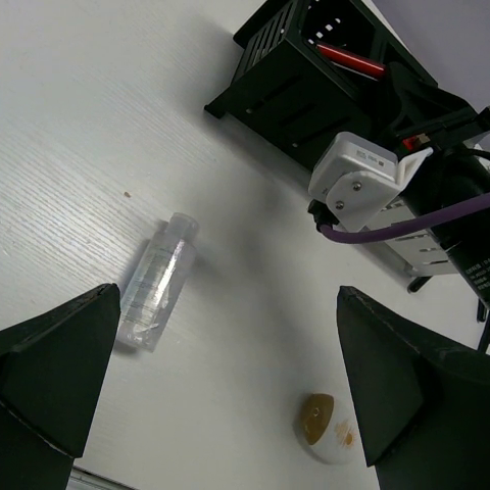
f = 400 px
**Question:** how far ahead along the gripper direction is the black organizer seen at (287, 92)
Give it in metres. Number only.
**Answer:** 0.25

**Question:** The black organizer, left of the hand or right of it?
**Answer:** right

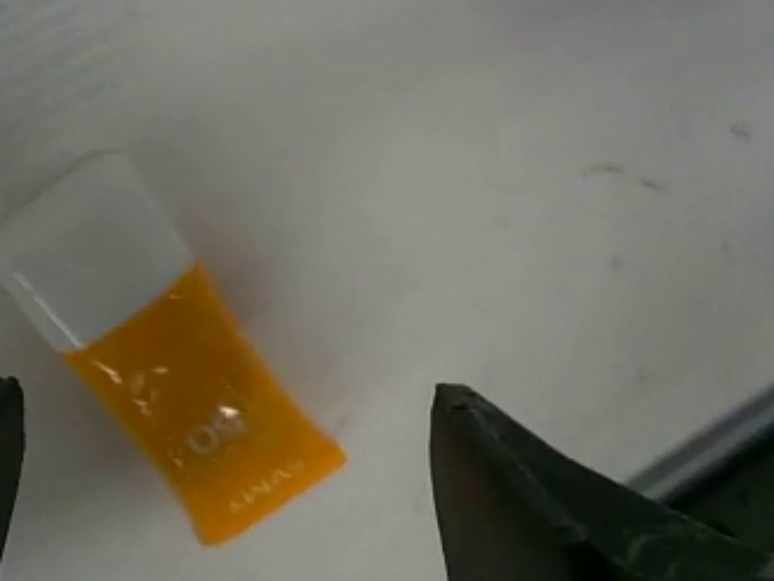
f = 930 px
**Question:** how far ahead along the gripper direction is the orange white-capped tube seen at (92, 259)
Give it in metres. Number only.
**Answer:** 0.05

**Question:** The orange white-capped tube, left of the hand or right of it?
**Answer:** left

